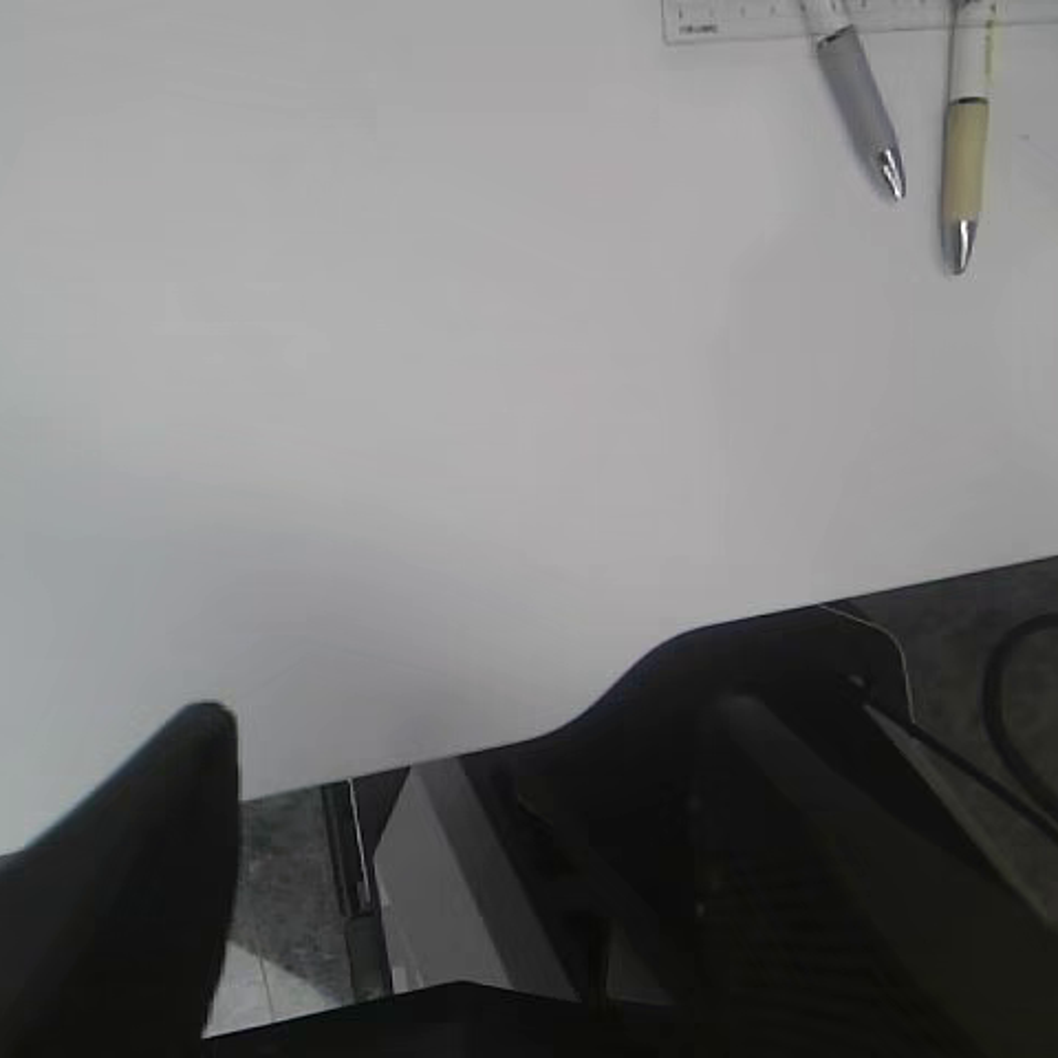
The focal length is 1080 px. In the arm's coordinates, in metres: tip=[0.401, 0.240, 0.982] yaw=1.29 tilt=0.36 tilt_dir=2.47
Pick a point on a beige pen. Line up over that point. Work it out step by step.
Beige pen: pixel (964, 98)
Going straight down, the gripper lands at: (360, 572)
Gap right in the picture ≈ 0.192 m
Gap up in the picture ≈ 0.152 m
Picture right, in the arm's axes = (cos(yaw), sin(yaw)) = (cos(1.29), sin(1.29)) = (0.277, 0.961)
Picture up, in the arm's axes = (-sin(yaw), cos(yaw)) = (-0.961, 0.277)
Move = gap right * picture right + gap up * picture up = 0.192 * (0.277, 0.961) + 0.152 * (-0.961, 0.277) = (-0.093, 0.227) m
Target = tip + move = (0.401, 0.240) + (-0.093, 0.227) = (0.308, 0.467) m
Length of the move = sqrt((-0.093)^2 + 0.227^2) = 0.245 m
Already lined up (within 0.02 m)? 0.245 >= 0.02, so no
